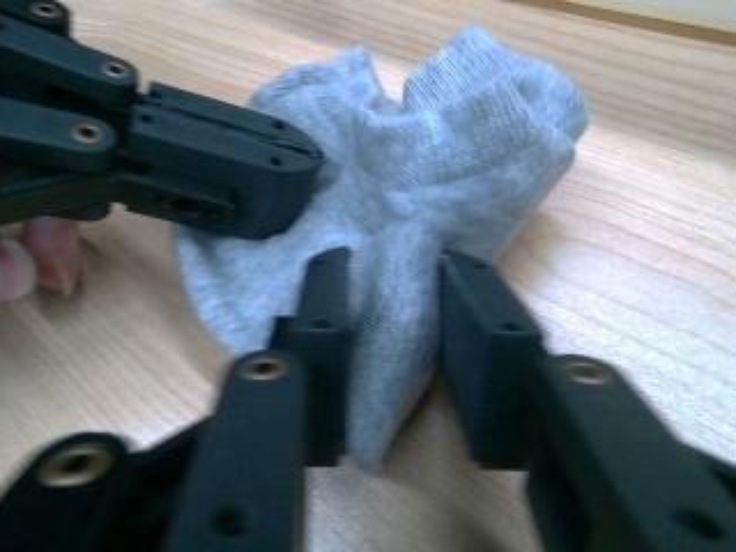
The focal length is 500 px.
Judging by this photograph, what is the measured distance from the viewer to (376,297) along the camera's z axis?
8.6 centimetres

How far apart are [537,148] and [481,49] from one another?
2.1cm

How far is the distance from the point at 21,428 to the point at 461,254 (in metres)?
0.116

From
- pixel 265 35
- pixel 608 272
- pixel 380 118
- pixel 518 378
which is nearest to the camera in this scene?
pixel 518 378

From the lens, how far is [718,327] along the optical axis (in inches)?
4.06

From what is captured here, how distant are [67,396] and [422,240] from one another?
0.328 feet

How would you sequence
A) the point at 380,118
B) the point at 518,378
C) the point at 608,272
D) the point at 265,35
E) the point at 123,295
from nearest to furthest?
the point at 518,378, the point at 380,118, the point at 608,272, the point at 123,295, the point at 265,35

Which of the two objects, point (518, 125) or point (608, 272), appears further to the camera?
point (608, 272)

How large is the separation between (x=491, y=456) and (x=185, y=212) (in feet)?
0.252

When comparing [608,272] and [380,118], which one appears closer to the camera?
[380,118]

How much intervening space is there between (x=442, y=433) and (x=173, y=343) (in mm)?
71

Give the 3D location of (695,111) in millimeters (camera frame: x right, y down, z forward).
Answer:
(85, -43, 132)

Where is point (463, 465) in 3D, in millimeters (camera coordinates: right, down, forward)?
(19, 38, 99)

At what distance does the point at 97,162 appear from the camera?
0.091 m

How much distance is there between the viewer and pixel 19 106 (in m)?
0.088

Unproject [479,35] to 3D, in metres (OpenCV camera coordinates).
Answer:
(0.020, -0.044, 0.091)

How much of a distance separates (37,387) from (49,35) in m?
0.086

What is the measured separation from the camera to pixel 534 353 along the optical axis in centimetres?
6.9

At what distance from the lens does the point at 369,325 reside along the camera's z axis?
0.085m

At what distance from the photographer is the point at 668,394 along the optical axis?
0.099 meters

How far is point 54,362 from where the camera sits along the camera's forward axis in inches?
5.14

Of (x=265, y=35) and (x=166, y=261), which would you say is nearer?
(x=166, y=261)

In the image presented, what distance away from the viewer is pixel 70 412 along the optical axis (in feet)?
0.400
